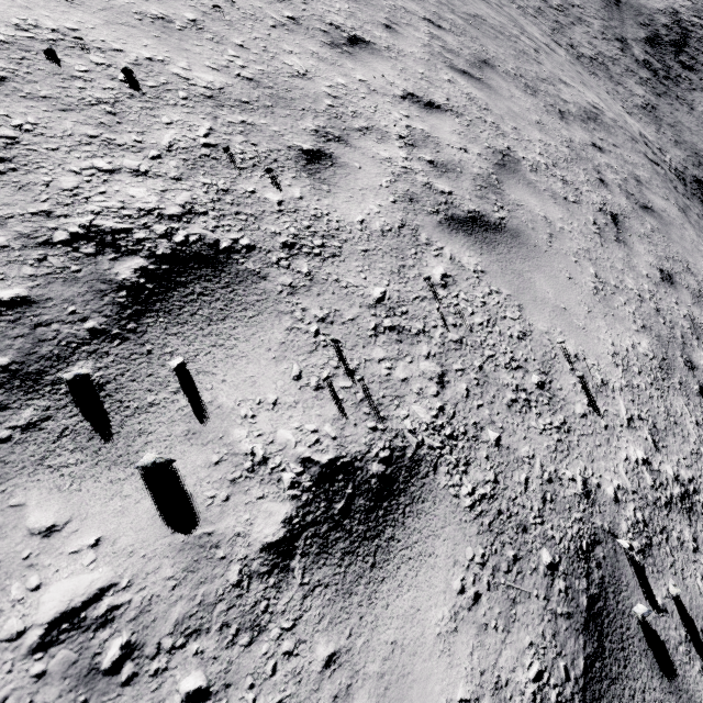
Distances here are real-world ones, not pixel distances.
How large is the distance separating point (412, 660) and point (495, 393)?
3.95 ft

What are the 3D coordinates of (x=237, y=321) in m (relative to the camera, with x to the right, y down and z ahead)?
(-0.43, -0.12, 1.34)

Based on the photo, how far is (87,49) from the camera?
182 centimetres

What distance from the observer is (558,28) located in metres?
24.9

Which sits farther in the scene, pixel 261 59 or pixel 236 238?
pixel 261 59

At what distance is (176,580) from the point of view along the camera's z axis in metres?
0.88

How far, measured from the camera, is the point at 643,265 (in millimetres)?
4570

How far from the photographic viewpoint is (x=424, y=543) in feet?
4.05

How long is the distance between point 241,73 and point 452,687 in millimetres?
3410

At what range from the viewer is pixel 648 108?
91.2 feet

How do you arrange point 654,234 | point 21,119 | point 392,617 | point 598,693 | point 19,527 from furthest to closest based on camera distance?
point 654,234, point 21,119, point 598,693, point 392,617, point 19,527

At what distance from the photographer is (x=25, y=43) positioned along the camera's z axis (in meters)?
1.64

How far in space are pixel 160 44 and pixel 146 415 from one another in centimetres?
244

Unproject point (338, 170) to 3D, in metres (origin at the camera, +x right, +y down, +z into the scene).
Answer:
(-0.08, -1.17, 2.28)

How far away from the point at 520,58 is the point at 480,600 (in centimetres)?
1139

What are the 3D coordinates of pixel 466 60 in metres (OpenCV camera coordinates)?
(1.91, -4.84, 5.85)

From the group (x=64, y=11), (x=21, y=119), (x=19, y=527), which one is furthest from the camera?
(x=64, y=11)

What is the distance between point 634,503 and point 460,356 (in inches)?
50.0

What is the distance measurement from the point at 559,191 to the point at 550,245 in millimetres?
1542

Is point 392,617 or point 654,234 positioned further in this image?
point 654,234

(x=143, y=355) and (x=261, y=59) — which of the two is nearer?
(x=143, y=355)

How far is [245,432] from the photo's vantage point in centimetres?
114

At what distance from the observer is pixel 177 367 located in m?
1.09
